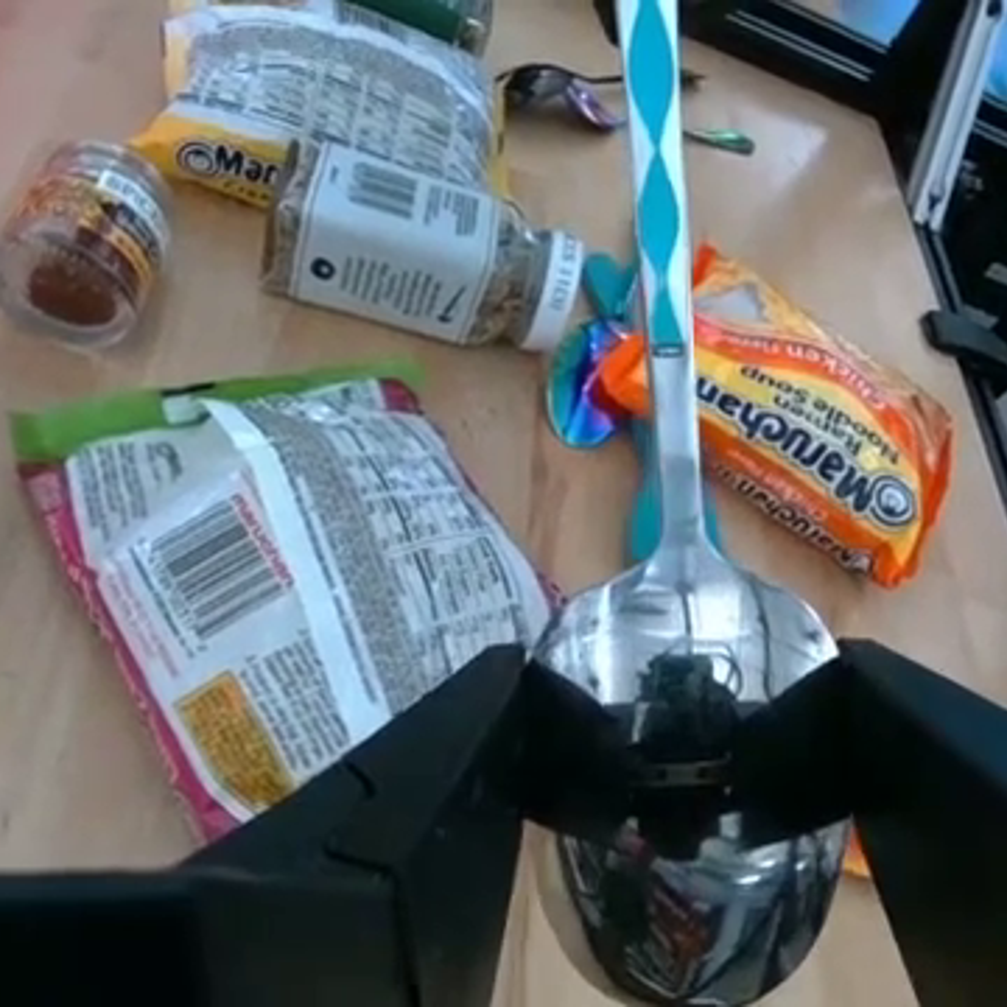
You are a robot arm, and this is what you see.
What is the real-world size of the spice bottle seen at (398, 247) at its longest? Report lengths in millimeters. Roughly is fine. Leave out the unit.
104
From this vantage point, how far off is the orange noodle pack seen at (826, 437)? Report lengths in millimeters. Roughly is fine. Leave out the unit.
335
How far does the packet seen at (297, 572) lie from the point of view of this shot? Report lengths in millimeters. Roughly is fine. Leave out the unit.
218
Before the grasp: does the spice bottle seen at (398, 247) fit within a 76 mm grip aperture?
yes
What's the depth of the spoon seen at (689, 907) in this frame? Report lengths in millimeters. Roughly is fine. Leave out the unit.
94
